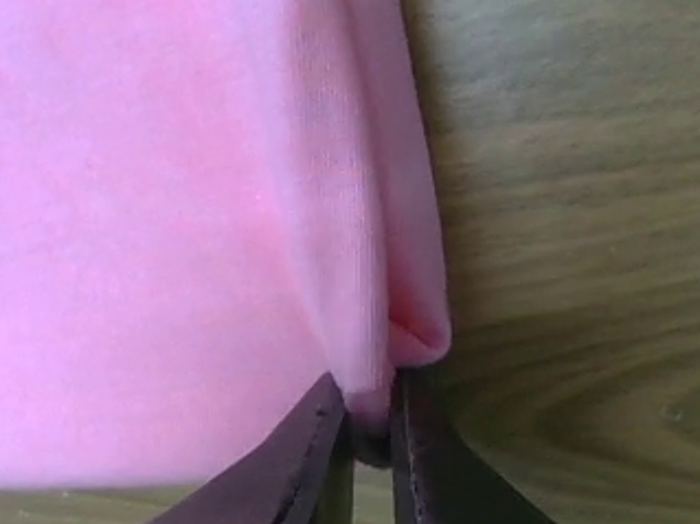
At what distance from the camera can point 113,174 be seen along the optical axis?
0.153 m

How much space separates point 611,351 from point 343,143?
0.173 feet

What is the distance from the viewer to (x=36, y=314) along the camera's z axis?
0.172 metres

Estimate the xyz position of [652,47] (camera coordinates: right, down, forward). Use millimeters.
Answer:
(42, -30, 118)

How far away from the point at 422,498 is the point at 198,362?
0.079m

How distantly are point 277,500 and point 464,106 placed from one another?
2.57 inches

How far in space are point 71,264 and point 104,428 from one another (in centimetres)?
3.5

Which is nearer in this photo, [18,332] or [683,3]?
[683,3]

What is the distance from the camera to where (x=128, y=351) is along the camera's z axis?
0.545 ft

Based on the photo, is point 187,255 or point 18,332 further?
point 18,332

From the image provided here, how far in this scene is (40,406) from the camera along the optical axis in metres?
0.180

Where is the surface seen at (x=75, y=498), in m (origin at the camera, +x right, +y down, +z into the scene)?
(-0.059, 0.052, 0.191)

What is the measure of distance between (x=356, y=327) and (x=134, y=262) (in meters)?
0.046

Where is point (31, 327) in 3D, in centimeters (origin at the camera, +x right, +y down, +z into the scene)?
(-6.2, 1.3, 17.4)

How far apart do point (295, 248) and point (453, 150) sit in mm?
29

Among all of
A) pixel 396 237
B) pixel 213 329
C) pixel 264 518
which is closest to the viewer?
pixel 264 518

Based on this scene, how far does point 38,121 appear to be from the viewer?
0.510ft

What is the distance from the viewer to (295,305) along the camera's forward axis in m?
0.146

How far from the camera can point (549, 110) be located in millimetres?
126

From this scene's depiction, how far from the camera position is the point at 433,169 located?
0.446 ft

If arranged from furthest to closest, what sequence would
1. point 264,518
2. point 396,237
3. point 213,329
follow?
point 213,329 > point 396,237 > point 264,518

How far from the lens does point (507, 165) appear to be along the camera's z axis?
131mm

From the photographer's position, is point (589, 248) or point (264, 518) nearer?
point (264, 518)
